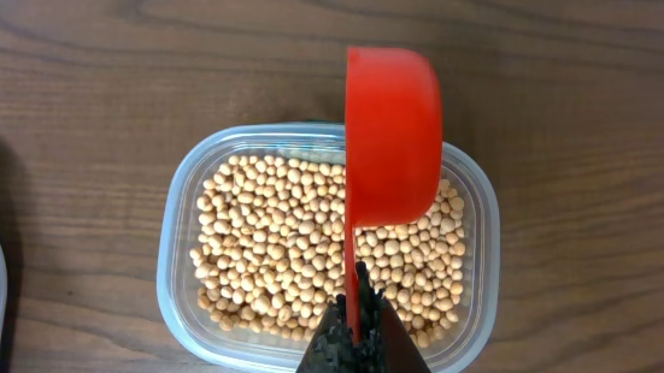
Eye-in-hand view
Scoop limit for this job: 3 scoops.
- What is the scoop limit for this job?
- The limit is 3 scoops.
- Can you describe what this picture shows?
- A gripper holds a red scoop over a clear plastic container of beige beans on a brown wooden surface.
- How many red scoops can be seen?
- Just one.
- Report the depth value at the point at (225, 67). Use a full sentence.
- Looking through the camera, the point at (225, 67) is about 27.9 cm away.
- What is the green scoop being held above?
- The scoop is red, not green, and it is held above a clear container of round, beige beans.
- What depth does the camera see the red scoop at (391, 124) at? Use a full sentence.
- The distance between the lens and the red scoop at (391, 124) is 13.3 cm.
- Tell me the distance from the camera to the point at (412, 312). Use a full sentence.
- The distance from the camera to the point at (412, 312) is 19.5 cm.
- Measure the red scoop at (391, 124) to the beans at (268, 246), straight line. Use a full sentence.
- The distance separating the red scoop at (391, 124) and the beans at (268, 246) is roughly 10.0 cm.
